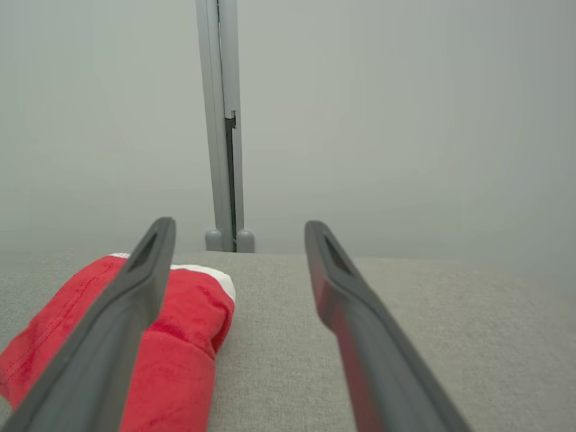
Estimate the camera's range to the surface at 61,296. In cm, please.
About 23.4 cm.
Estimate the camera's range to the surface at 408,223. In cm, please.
About 69.4 cm.
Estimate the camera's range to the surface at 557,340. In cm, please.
About 32.4 cm.
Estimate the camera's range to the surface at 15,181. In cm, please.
About 67.6 cm.
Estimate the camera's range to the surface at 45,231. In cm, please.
About 73.3 cm.
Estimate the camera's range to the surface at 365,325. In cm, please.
About 7.5 cm.
